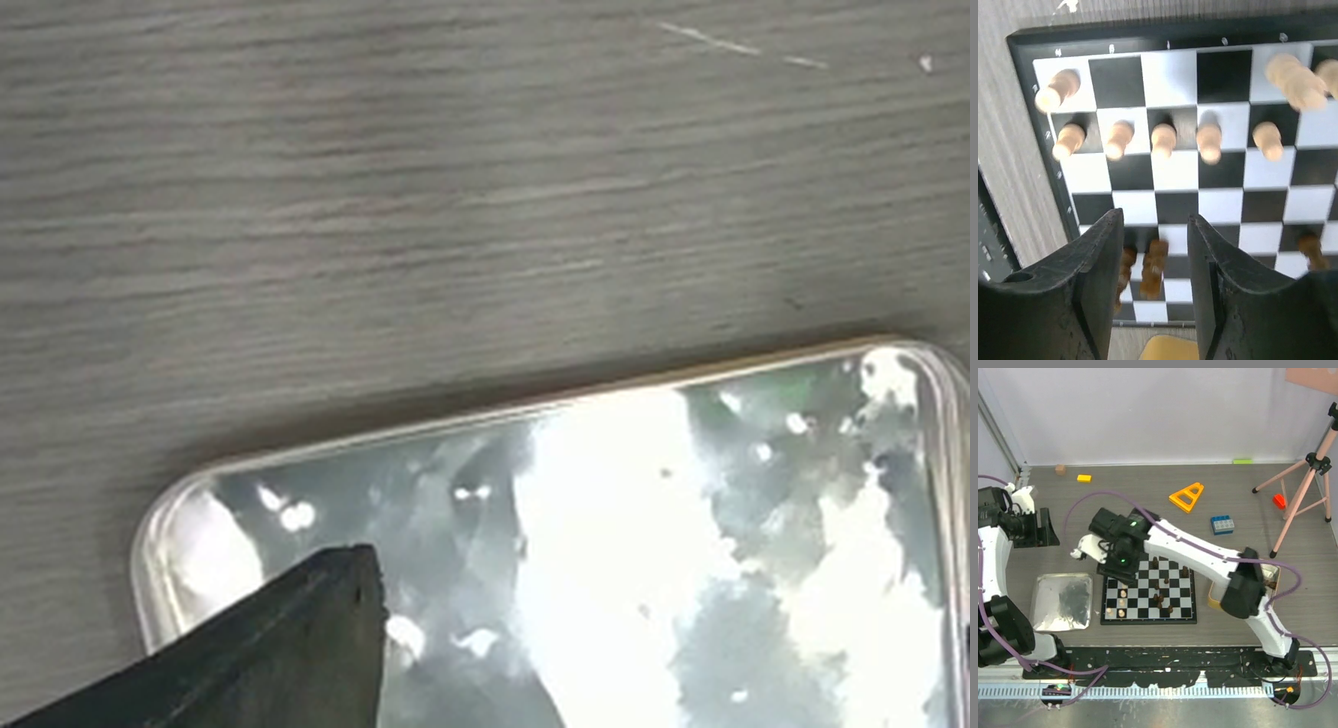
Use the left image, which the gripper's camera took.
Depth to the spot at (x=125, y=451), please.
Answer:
About 0.302 m
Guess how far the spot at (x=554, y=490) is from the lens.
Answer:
About 0.311 m
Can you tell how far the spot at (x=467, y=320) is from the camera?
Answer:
About 0.302 m
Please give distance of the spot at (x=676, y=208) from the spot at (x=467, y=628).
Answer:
About 0.103 m
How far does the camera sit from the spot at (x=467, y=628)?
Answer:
About 0.316 m
